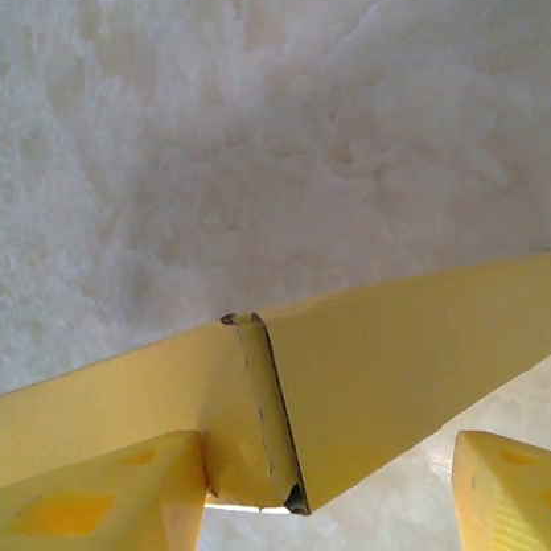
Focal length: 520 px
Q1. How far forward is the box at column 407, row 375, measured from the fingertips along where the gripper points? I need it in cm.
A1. Around 1.7 centimeters forward.

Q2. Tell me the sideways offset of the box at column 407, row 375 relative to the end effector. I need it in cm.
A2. About 1.6 centimeters right.

